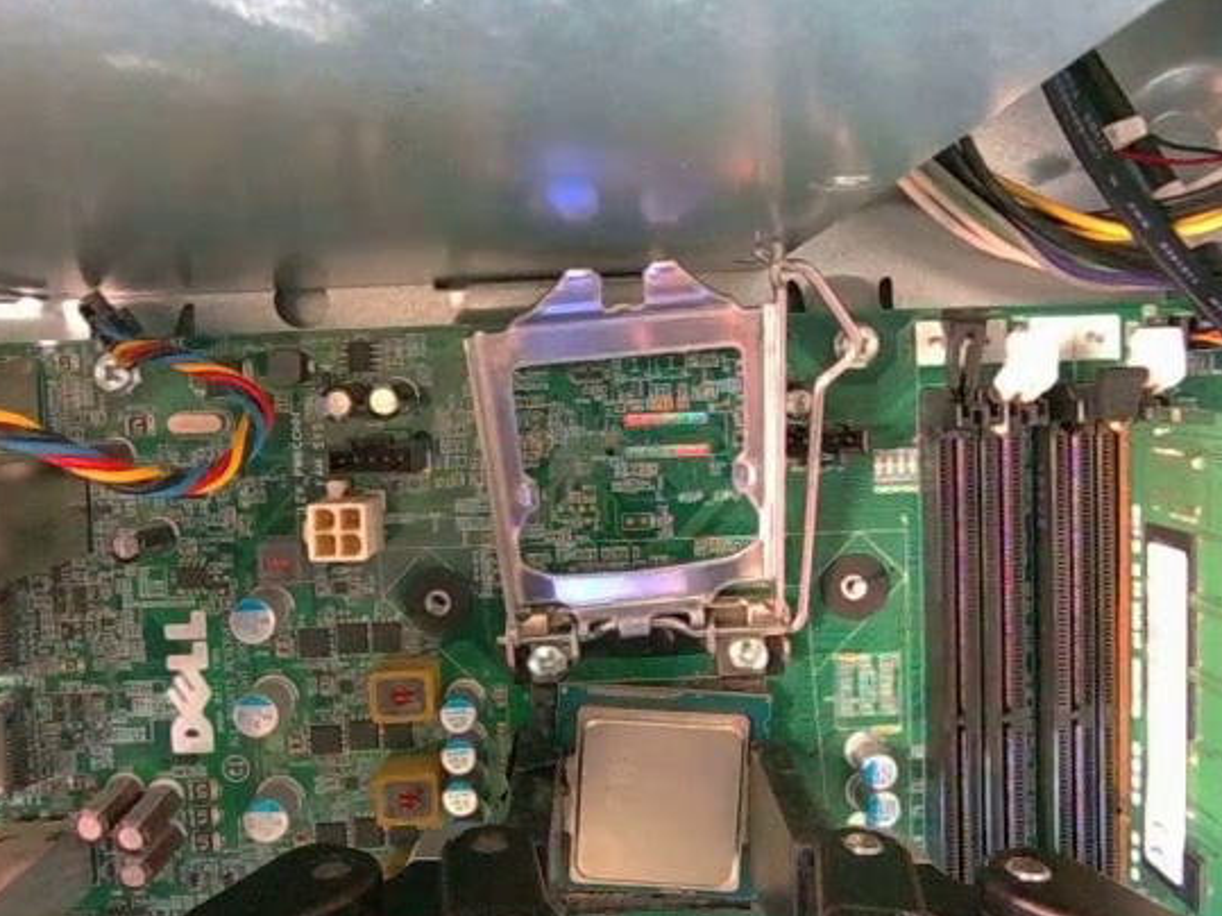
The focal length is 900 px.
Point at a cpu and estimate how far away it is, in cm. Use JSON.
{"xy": [656, 787], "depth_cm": 15.7}
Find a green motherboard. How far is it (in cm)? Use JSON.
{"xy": [223, 620], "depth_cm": 16.4}
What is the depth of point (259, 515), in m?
0.16
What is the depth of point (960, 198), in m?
0.15
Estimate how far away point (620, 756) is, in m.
0.16
